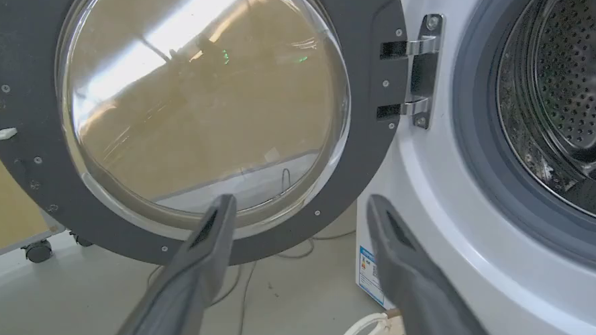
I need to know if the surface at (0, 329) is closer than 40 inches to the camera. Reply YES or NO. YES
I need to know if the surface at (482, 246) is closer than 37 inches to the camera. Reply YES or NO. YES
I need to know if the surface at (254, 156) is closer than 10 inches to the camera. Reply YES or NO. NO
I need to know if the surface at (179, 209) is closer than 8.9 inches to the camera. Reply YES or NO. NO
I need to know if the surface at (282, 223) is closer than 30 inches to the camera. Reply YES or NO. YES
